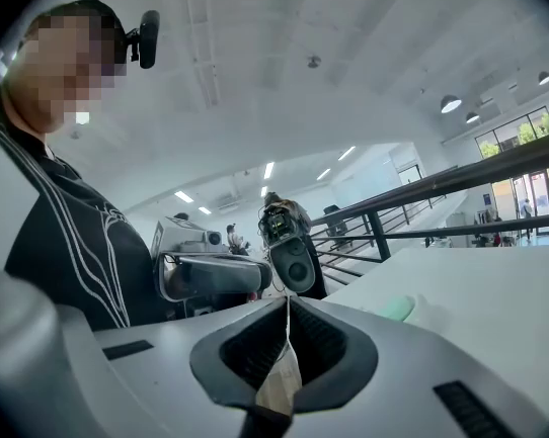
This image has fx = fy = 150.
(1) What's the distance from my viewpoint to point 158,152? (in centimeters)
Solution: 204.9 cm
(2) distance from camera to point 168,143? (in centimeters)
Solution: 206.6 cm
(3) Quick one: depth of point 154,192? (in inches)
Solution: 82.0 in
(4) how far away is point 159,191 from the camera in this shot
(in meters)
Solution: 2.093 m
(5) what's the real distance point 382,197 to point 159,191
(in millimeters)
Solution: 2731 mm
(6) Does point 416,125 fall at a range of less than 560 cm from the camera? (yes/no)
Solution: Yes
